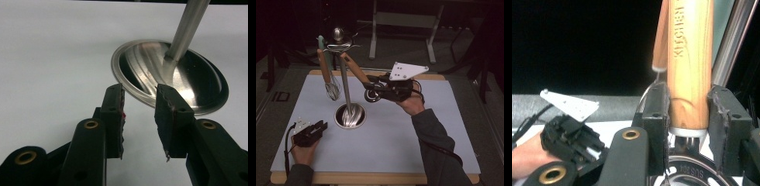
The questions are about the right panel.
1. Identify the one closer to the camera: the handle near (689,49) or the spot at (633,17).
the handle near (689,49)
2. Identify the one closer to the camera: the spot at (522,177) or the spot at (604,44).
the spot at (522,177)
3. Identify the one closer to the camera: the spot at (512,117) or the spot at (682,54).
the spot at (682,54)
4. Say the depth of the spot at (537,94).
140.3 cm
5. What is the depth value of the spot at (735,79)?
151.7 cm
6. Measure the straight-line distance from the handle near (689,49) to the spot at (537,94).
145.0 cm
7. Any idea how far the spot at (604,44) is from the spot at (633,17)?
23.0 cm
